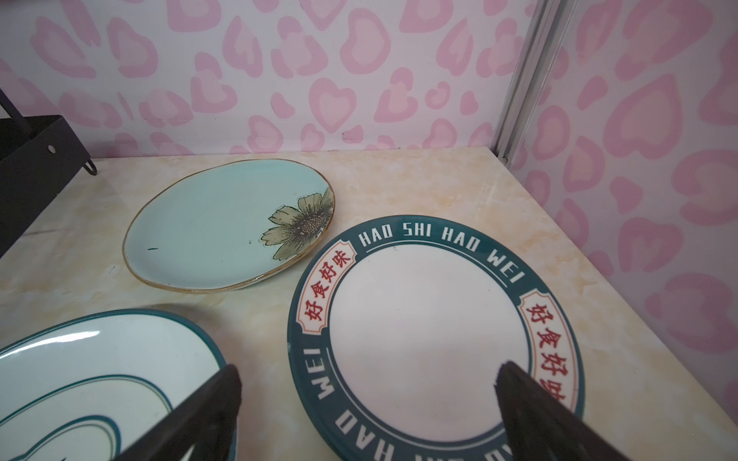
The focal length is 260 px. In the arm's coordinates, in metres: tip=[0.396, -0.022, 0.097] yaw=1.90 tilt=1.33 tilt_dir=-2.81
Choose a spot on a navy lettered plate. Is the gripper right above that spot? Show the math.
Navy lettered plate: pixel (419, 320)
Spot straight below the gripper: (367, 438)
Offset right in the image ≈ 0.042 m
Offset up in the image ≈ 0.080 m
Image right, in the arm's axes = (cos(yaw), sin(yaw)) = (cos(1.90), sin(1.90)) = (-0.323, 0.946)
Image up, in the arm's axes = (-sin(yaw), cos(yaw)) = (-0.946, -0.323)
Move = offset right · image right + offset up · image up = 0.042 · (-0.323, 0.946) + 0.080 · (-0.946, -0.323) = (-0.089, 0.014) m
Target = tip + move = (0.396, -0.022) + (-0.089, 0.014) = (0.307, -0.008) m
Length of the move = √((-0.089)² + 0.014²) = 0.090 m
Lined up (within 0.02 m)? 0.090 ≥ 0.02, so no
